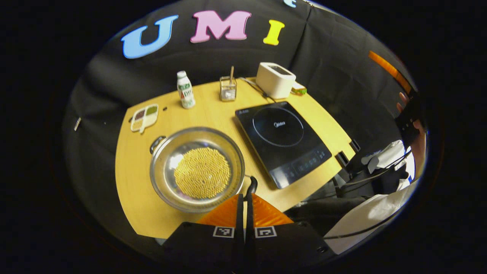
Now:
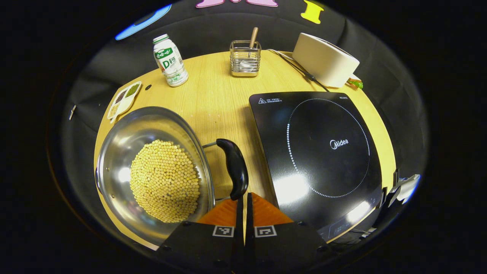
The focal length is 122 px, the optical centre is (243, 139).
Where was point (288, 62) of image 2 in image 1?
[253, 87]
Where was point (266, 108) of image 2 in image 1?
[243, 114]
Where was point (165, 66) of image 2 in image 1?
[185, 95]
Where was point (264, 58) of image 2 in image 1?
[238, 86]
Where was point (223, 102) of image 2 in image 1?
[221, 115]
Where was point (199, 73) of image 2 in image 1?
[201, 100]
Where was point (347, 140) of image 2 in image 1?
[283, 121]
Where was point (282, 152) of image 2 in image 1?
[252, 128]
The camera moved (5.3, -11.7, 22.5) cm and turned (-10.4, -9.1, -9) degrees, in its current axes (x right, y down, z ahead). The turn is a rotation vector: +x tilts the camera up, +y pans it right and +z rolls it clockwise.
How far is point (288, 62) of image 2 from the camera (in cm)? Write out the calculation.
In image 1: (253, 87)
Lens distortion: too large to triangulate
Estimated depth ≈ 33.2 cm
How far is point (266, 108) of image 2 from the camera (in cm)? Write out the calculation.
In image 1: (243, 114)
Lens distortion: too large to triangulate
Estimated depth ≈ 17.2 cm
